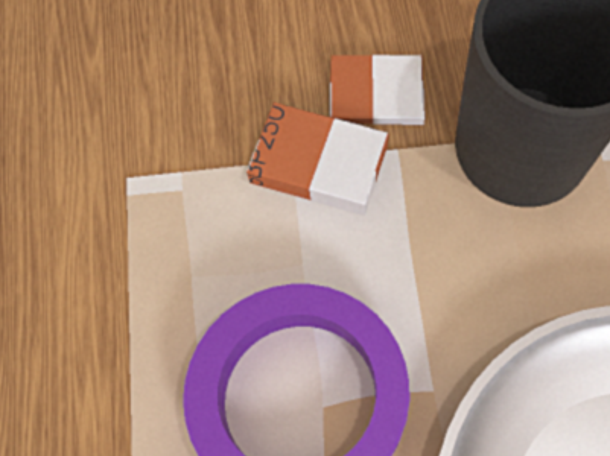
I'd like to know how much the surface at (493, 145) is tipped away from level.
Approximately 88 deg
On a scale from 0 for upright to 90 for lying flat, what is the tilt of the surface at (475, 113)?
Approximately 2 deg
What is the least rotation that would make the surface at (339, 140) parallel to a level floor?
Approximately 0 deg
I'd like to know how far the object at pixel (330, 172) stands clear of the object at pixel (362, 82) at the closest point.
Approximately 0.2 in
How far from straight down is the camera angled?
Approximately 22 deg
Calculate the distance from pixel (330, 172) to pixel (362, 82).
Approximately 2.6 in
